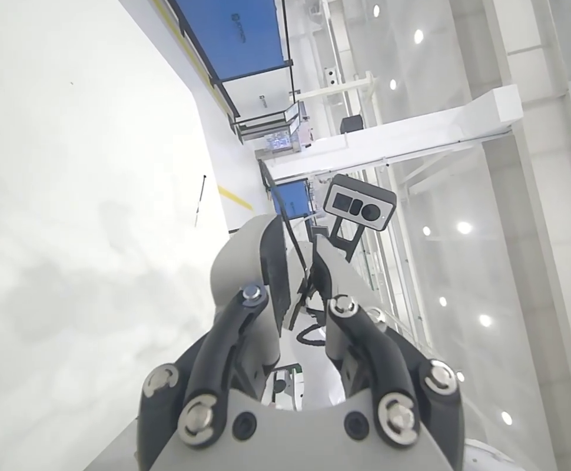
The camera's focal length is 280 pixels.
the camera and point x=128, y=103 more than 20 cm apart? Yes.
Give me the depth of point x=475, y=369. Use cm. 421
depth from camera for point x=223, y=75
Use cm. 296
In this picture, how far from the camera is point x=472, y=268? Use cm. 398
Along the viewing direction, how far away is point x=304, y=83? Use cm. 524
